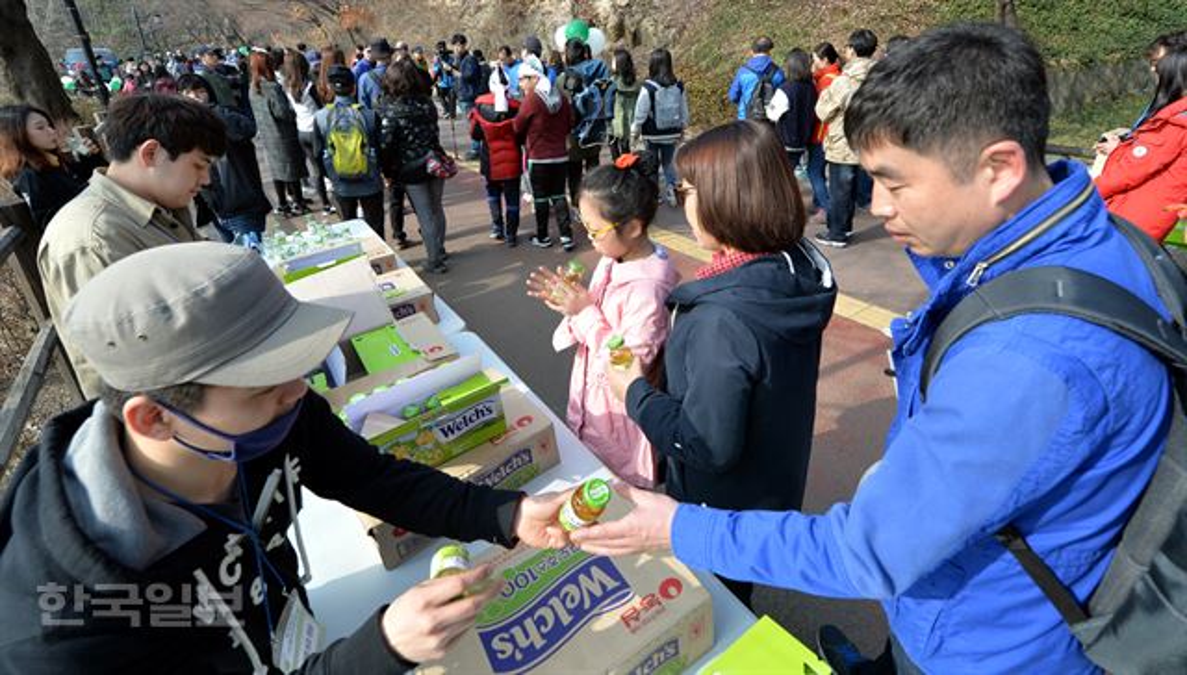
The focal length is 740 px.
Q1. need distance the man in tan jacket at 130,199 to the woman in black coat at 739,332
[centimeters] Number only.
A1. 142.7

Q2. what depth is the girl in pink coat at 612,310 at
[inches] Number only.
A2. 68.3

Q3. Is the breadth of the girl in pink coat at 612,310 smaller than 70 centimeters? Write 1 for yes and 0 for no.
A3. 1

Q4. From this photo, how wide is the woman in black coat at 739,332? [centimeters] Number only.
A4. 38.1

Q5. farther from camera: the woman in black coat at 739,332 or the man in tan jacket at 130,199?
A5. man in tan jacket

